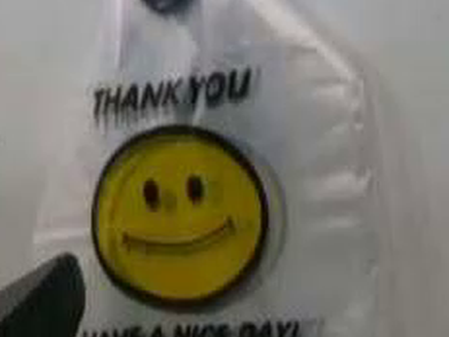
Width-wise, the smiley at <179, 205> comes in at 0.157m.
